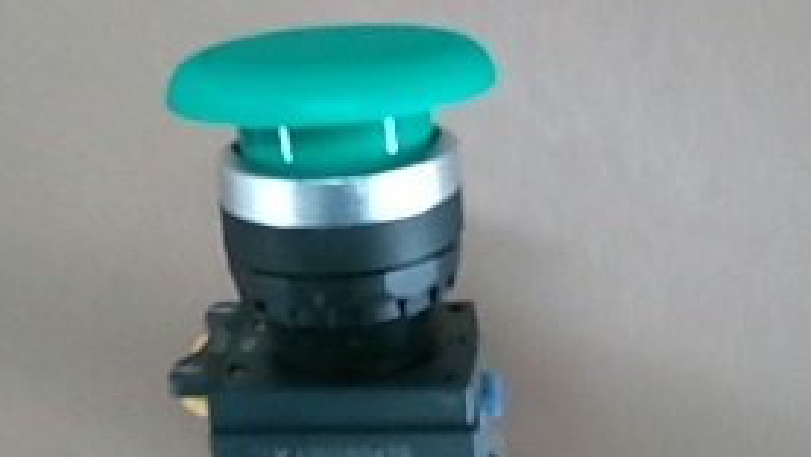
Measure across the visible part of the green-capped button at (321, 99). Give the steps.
Actual size ≈ 3.3 cm
Endpoints: (168, 99), (464, 99)
Size in the image = 464 - 168 = 296 px
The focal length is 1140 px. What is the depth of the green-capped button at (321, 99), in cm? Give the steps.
Depth = focal length · actual size / size in the image = 1140 · 3.3 / 296 = 12.7 cm
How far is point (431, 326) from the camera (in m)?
0.136
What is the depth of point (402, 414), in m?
0.129
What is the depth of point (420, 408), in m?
0.129
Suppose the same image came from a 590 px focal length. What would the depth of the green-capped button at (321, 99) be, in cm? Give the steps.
Depth = focal length · actual size / size in the image = 590 · 3.3 / 296 = 6.6 cm
